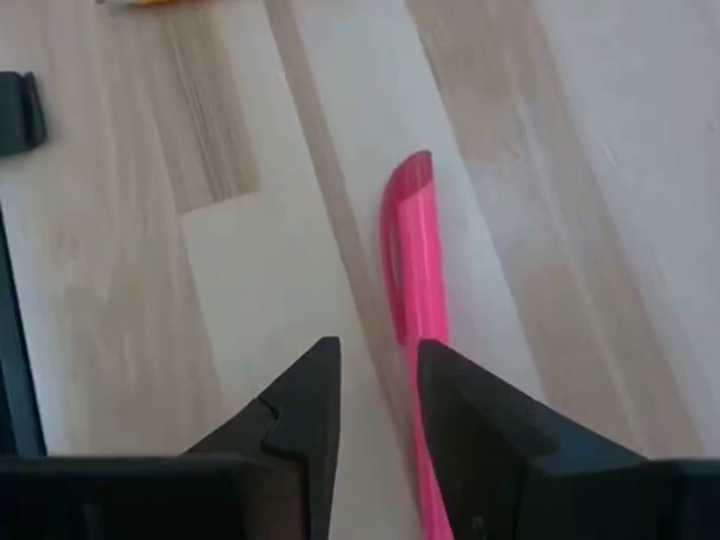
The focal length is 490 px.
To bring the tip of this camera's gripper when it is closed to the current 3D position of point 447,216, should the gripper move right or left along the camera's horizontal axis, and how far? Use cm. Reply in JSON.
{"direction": "right", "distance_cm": 2.1}

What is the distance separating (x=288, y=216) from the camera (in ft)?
0.475

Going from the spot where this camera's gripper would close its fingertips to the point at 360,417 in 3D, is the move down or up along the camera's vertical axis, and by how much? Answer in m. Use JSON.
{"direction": "down", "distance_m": 0.022}

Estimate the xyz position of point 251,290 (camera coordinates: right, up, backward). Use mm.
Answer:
(-32, -6, -141)

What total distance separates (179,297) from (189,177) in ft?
0.121

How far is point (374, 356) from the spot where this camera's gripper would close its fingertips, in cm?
3.0

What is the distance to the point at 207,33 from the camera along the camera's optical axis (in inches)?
6.06

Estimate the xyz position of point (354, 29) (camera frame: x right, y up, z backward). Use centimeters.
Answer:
(-0.2, 7.6, -15.4)

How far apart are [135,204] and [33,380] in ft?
0.197

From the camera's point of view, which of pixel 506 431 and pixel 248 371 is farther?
pixel 248 371

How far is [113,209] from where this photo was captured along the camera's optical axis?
0.475ft

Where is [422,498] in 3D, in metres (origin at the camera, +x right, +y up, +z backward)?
(0.017, -0.062, -0.133)

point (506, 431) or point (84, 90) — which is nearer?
point (506, 431)

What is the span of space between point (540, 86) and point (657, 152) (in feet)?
0.129

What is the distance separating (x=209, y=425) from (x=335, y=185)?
7.9cm

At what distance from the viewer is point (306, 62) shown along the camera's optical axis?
15.2 centimetres

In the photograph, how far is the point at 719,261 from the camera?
14.3 cm

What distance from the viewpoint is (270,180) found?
5.77 inches

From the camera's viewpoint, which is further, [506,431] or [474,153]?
[474,153]

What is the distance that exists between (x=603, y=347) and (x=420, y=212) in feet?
0.208

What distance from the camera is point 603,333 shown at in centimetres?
14.0

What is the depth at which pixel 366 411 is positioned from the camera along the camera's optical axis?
136 mm

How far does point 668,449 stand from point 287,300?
4.42 inches

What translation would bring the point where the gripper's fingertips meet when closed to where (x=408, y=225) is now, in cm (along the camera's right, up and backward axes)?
(0.9, 3.2, -3.0)

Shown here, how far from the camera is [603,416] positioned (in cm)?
13.6
